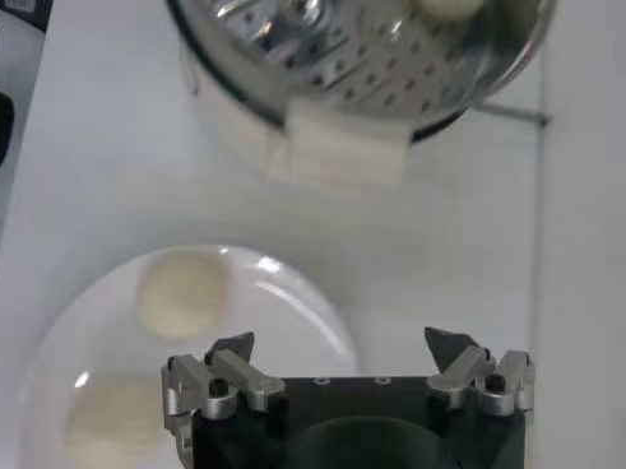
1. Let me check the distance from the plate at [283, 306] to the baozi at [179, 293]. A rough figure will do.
Around 0.10m.
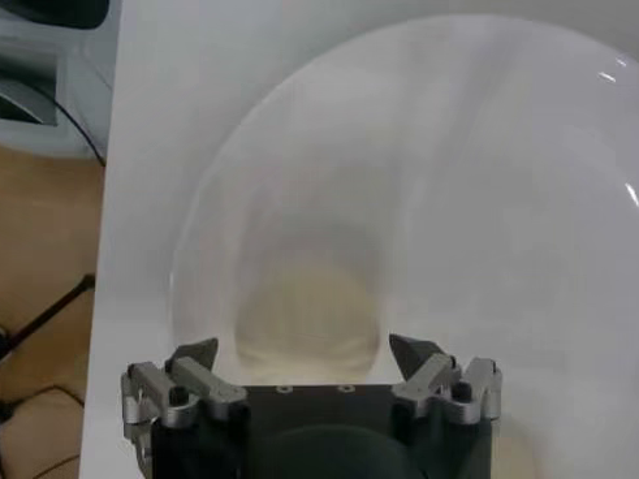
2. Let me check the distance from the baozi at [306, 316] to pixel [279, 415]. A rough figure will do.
Around 0.10m.
